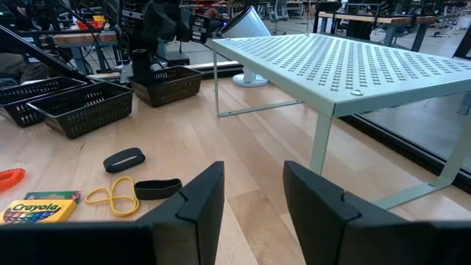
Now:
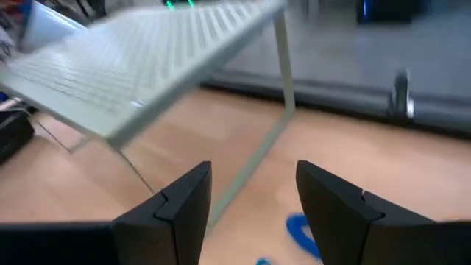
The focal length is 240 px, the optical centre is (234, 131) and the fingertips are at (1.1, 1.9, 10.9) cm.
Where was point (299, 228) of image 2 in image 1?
out of view
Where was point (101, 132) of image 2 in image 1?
[332, 98]
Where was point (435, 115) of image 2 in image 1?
out of view
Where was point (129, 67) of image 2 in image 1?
[339, 68]
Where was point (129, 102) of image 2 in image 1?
[348, 90]
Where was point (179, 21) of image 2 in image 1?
[378, 53]
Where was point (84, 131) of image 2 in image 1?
[304, 96]
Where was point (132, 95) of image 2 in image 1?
[349, 86]
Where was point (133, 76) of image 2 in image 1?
[346, 75]
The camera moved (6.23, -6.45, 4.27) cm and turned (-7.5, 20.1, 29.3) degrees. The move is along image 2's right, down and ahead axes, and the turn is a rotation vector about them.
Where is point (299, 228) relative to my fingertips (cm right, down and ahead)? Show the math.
In image 1: out of view, so can't triangulate
Depth by eye: about 22.3 cm
Right of the camera = (x - centre x) * depth / focal length = (299 - 234) * 22.3 / 240 = 6.0 cm
Down from the camera = (y - centre y) * depth / focal length = (228 - 131) * 22.3 / 240 = 9.0 cm
From the fingertips = (right, down, depth) - fingertips = (6.0, 9.0, 22.3) - (1.1, 1.9, 10.9) = (4.9, 7.1, 11.4) cm
Between the fingers? no
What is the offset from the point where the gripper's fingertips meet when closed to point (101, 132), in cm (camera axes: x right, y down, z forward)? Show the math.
In image 1: (332, 98)
Lens distortion: small
Without the rotation = (332, 98) rotated by (7.5, -20.1, -29.3) degrees = (213, 47)
Shift in x = 213 - 101 = 112 px
Pixels from centre = 213 - 234 = -21 px
Depth = (focal length * move right - pixels from centre * move ahead) / shift = (240 * 6.23 - (-21) * 4.27) / 112 = (1495.2 - (-89.67)) / 112 = 1584.87 / 112 = 14.2 cm
Right of the camera = (x - centre x) * depth / focal length = (101 - 234) * 14.2 / 240 = -7.9 cm
Down from the camera = (y - centre y) * depth / focal length = (132 - 131) * 14.2 / 240 = 0.1 cm
From the fingertips = (right, down, depth) - fingertips = (-7.9, 0.1, 14.2) - (1.1, 1.9, 10.9) = (-9.0, -1.8, 3.3) cm
Between the fingers? no
